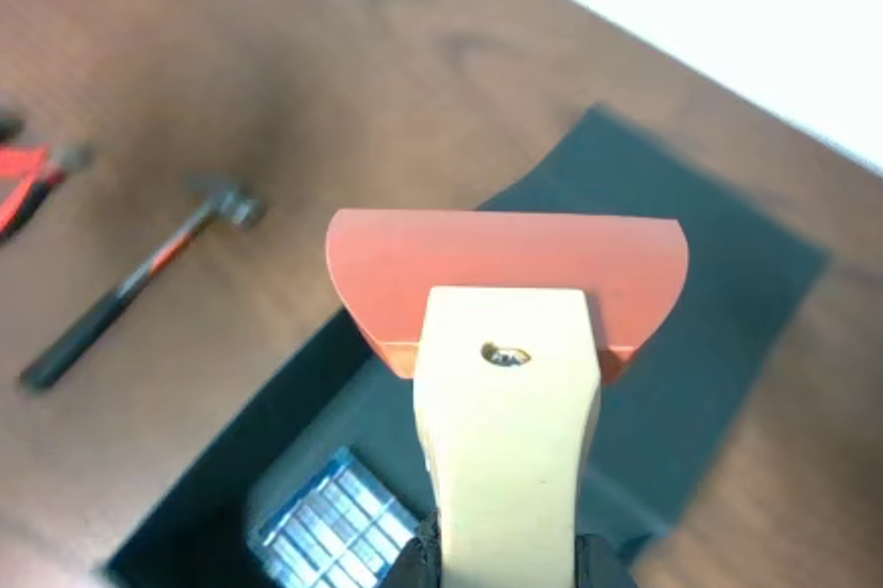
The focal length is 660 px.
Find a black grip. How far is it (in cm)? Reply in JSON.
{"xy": [45, 371], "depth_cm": 41.1}
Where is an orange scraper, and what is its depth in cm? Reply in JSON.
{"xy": [511, 305], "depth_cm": 11.4}
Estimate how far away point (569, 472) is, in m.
0.091
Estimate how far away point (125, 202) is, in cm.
45.6
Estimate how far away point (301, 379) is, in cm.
35.3
